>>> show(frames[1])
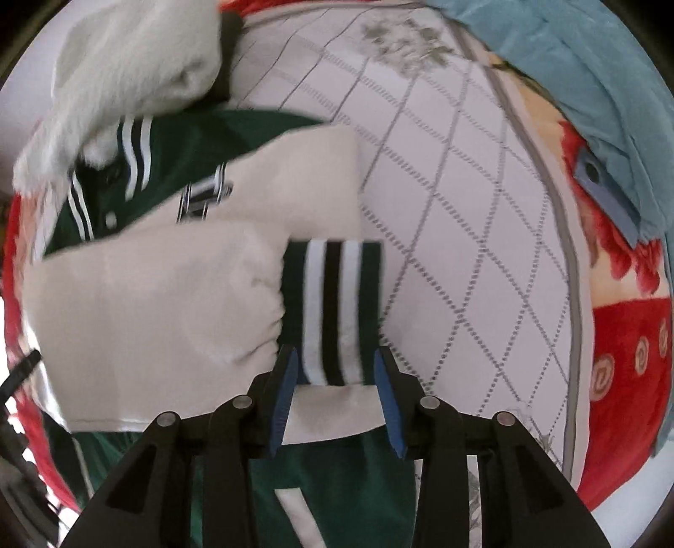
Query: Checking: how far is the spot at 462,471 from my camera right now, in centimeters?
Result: 4.5cm.
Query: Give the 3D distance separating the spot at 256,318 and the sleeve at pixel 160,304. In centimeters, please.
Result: 6.0cm.
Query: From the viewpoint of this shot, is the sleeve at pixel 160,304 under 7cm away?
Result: No.
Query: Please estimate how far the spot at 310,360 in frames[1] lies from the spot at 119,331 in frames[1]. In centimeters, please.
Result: 12.2cm.
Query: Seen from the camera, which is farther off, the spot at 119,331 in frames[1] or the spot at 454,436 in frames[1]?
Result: The spot at 119,331 in frames[1].
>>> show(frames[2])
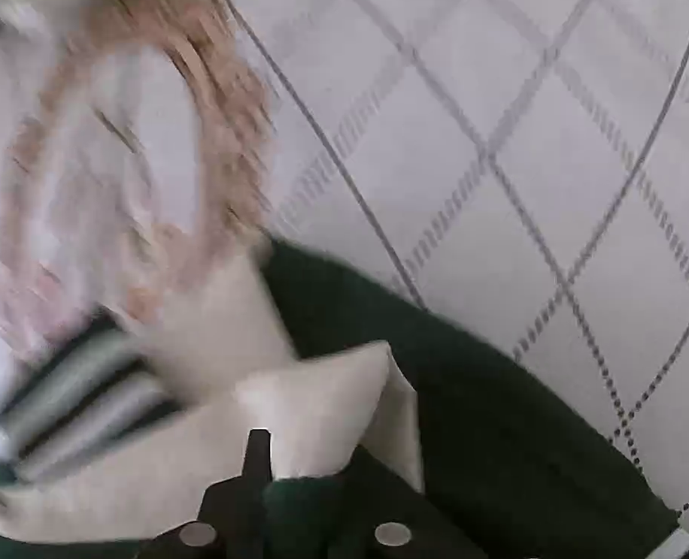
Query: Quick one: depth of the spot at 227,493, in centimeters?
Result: 8.6cm.
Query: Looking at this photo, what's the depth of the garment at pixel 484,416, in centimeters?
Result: 14.6cm.
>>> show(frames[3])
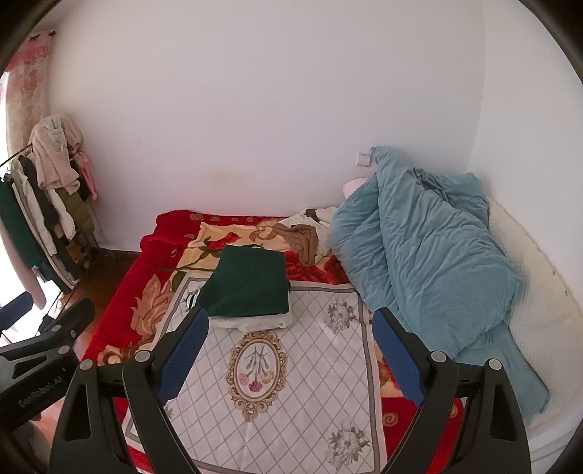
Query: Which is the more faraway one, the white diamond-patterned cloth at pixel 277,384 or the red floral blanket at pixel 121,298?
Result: The red floral blanket.
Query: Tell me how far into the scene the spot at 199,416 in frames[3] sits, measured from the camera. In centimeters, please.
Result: 52.3cm.
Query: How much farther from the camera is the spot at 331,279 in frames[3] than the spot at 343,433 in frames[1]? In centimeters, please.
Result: 87.4cm.
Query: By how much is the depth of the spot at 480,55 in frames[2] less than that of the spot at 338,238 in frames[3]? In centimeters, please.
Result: 86.7cm.
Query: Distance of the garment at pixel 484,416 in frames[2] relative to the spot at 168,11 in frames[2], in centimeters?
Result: 25.6cm.
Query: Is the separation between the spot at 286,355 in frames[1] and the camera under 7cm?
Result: No.
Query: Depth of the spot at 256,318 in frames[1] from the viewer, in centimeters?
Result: 12.6cm.
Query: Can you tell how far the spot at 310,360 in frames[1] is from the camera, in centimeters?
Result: 13.6cm.
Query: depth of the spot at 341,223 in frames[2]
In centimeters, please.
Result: 17.8cm.
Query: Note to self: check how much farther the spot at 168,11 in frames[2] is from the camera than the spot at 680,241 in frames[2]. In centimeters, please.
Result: 7.0cm.
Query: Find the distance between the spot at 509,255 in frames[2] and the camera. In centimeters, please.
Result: 16.1cm.
